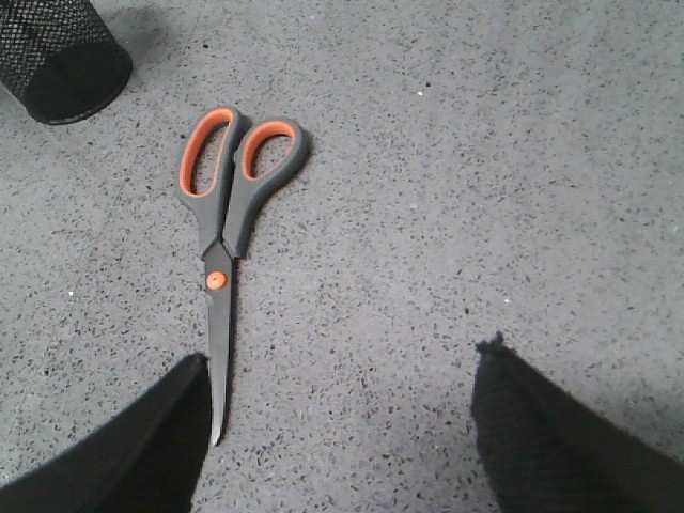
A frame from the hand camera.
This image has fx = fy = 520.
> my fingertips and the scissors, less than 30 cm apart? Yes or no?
Yes.
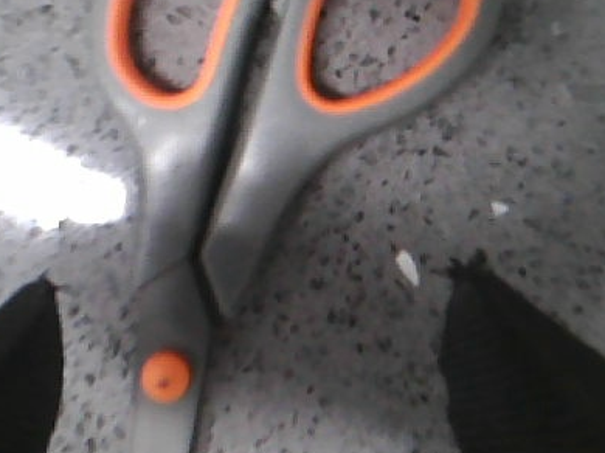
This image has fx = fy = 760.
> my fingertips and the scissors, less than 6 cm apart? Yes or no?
Yes.
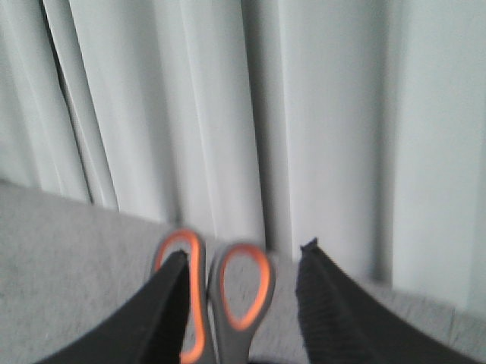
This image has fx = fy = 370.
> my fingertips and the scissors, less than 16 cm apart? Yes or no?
Yes.
